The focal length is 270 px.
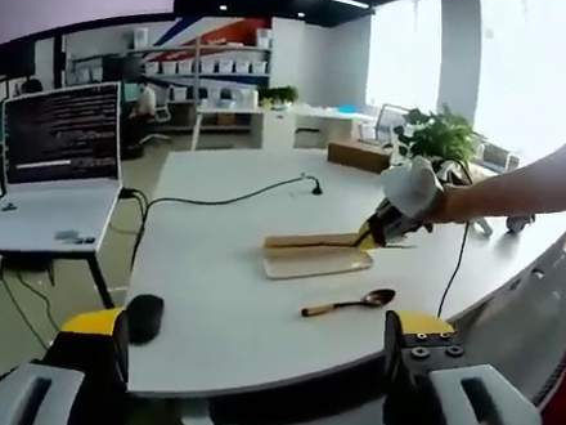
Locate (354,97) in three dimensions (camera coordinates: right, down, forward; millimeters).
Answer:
(1393, -2173, 4771)

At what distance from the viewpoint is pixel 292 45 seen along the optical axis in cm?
471.4

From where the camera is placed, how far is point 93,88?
1.501ft

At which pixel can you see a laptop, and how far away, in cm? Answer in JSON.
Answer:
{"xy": [59, 155], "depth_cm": 47.2}

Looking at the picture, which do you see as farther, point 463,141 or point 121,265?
point 121,265

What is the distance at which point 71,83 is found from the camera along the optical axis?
3492mm

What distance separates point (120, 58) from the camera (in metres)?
3.32

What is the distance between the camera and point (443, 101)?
283.1 cm

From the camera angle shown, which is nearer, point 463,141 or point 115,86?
point 115,86

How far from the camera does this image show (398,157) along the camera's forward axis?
45.13 inches

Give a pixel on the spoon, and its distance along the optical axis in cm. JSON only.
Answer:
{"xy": [349, 302], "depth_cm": 48.1}

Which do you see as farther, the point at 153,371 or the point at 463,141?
the point at 463,141

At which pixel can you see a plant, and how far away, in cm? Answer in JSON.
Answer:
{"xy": [439, 137], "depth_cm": 103.5}

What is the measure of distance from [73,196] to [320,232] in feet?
2.00

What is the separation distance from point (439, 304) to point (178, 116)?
496.6cm

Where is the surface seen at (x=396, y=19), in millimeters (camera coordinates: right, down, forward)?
(1898, -3020, 3294)

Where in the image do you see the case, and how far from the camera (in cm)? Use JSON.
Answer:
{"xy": [310, 254], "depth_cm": 60.2}

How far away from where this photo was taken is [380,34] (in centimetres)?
375.4

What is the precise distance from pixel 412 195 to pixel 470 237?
0.57m

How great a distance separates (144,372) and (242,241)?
38.5cm

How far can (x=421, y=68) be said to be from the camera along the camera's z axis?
312.3 cm
